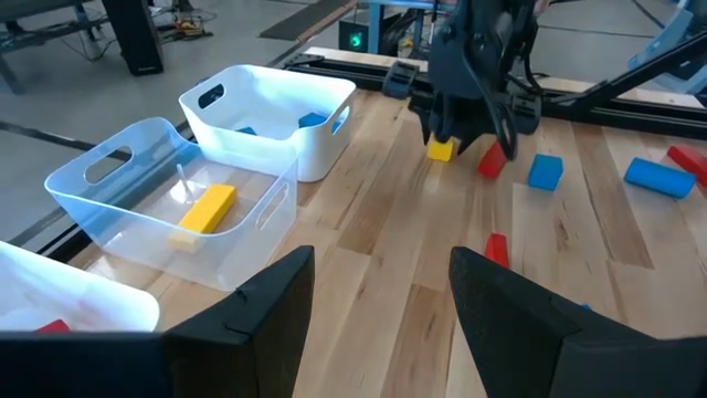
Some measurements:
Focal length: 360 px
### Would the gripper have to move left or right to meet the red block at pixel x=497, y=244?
right

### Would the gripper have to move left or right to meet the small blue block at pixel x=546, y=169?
right

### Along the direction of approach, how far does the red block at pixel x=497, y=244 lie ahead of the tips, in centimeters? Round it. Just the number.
20

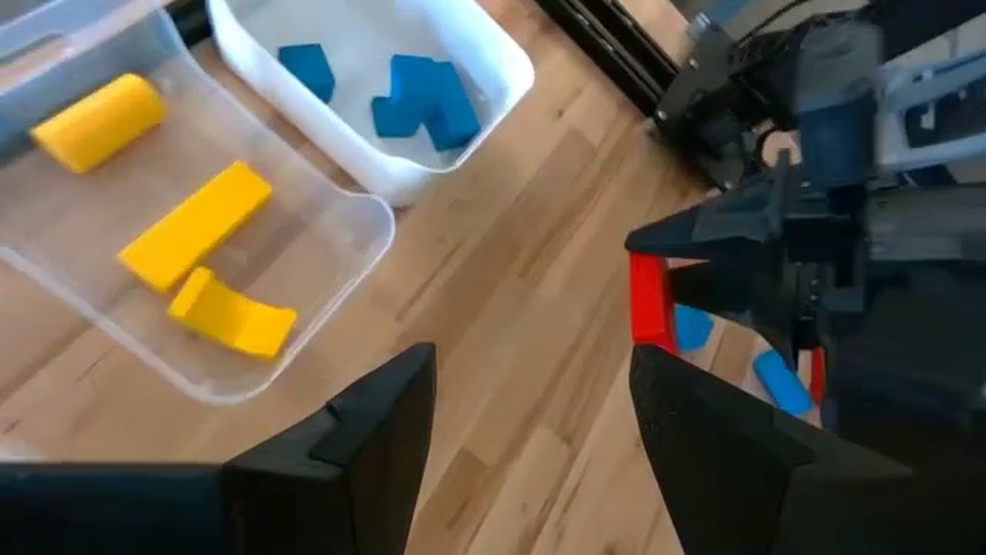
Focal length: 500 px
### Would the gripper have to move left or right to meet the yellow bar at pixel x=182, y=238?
left

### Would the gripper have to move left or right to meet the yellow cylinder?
left

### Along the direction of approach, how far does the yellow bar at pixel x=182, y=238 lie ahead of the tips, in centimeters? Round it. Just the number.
18

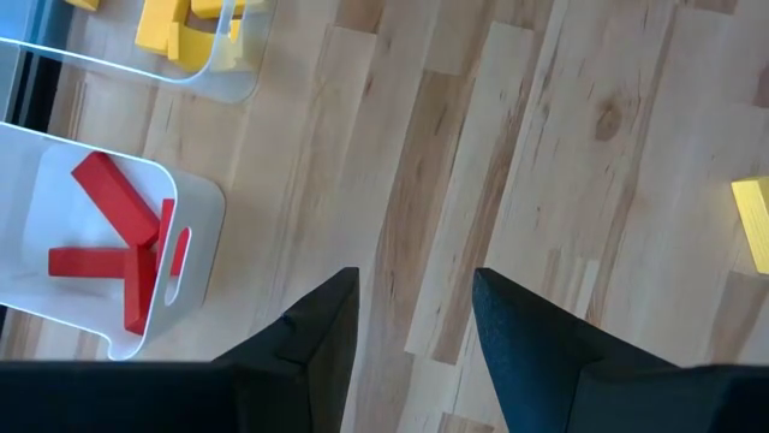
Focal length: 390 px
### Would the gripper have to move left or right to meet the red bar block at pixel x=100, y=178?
left

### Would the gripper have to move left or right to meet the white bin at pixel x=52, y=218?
left

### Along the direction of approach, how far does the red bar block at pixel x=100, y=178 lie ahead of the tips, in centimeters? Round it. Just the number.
22

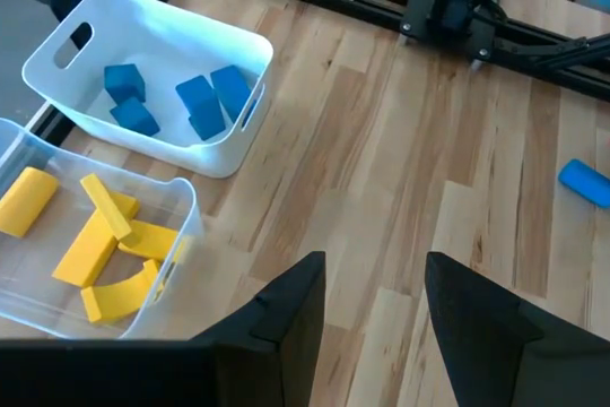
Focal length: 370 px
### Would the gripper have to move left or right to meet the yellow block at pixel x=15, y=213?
left

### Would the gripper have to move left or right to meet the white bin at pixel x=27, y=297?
left

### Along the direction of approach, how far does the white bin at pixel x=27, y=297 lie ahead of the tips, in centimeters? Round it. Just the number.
18

